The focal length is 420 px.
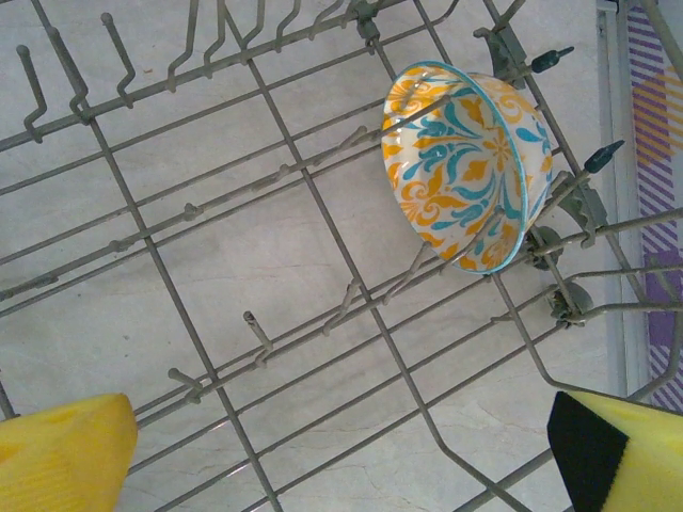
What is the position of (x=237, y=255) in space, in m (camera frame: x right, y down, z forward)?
(-0.071, -0.001, 0.299)

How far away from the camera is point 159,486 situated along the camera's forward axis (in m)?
0.27

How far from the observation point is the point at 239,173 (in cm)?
30.7

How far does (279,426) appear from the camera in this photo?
0.943ft

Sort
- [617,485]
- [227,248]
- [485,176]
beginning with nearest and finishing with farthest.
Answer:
[617,485]
[485,176]
[227,248]

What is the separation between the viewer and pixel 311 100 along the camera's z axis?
323mm

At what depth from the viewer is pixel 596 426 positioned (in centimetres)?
7.8

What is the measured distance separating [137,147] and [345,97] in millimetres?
160

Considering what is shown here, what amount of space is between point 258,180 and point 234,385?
0.14m

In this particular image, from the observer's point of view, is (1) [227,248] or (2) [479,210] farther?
(1) [227,248]

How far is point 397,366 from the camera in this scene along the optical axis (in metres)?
0.30

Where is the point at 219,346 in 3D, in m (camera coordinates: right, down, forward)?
(-0.081, 0.061, 0.289)

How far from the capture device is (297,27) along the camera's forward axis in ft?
1.08

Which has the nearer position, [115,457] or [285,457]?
[115,457]

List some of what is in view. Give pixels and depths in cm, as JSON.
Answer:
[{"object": "rack", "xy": [137, 219], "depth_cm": 27.4}, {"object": "orange-yellow bowl", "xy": [470, 164], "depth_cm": 27.4}]

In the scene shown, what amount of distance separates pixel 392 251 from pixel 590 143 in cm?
20.5

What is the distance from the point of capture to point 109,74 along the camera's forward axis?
0.994 ft

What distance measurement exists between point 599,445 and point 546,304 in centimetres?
27.9
